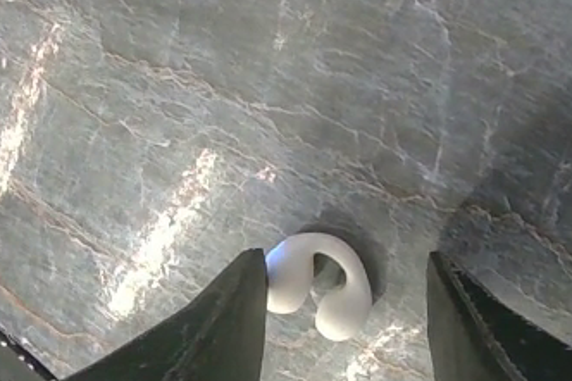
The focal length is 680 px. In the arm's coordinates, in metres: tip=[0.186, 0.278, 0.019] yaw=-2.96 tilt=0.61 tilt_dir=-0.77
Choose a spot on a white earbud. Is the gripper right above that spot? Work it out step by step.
White earbud: pixel (347, 306)
Where the gripper would land: (361, 251)
Gap right in the picture ~ -0.002 m
Gap up in the picture ~ -0.012 m
Picture right, in the arm's axes = (cos(yaw), sin(yaw)) = (cos(-2.96), sin(-2.96)) = (-0.984, -0.181)
Picture up, in the arm's axes = (-sin(yaw), cos(yaw)) = (0.181, -0.984)
Move = gap right * picture right + gap up * picture up = -0.002 * (-0.984, -0.181) + (-0.012) * (0.181, -0.984) = (0.000, 0.012) m
Target = tip + move = (0.186, 0.278) + (0.000, 0.012) = (0.186, 0.290) m
Distance to move = sqrt(0.000**2 + 0.012**2) = 0.012 m
Lined up (within 0.02 m)? 0.012 < 0.02, so yes
